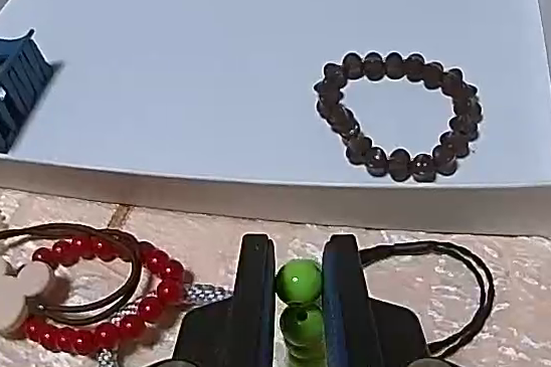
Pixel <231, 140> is 0.0 cm above the bed.
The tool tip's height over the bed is 8.0 cm.
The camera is 19.6 cm above the bed.
